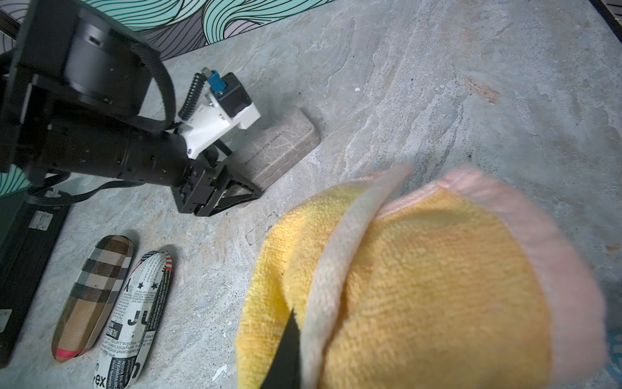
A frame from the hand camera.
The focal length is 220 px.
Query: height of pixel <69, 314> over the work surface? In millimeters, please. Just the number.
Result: 32
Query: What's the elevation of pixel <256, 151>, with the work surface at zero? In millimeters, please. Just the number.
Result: 27
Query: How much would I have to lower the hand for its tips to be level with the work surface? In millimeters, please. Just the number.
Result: 163
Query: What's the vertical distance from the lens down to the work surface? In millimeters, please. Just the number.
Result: 267
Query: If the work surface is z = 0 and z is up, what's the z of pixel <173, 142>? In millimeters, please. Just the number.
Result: 124
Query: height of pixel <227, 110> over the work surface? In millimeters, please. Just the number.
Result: 123
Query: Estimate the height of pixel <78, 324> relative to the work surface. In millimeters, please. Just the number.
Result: 22
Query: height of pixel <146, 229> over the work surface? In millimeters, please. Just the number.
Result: 0
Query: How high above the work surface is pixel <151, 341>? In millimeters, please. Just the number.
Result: 0
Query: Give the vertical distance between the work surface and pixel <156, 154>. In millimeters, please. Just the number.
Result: 132
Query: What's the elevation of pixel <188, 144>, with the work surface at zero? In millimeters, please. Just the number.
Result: 113
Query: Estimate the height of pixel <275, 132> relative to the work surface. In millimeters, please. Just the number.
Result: 25
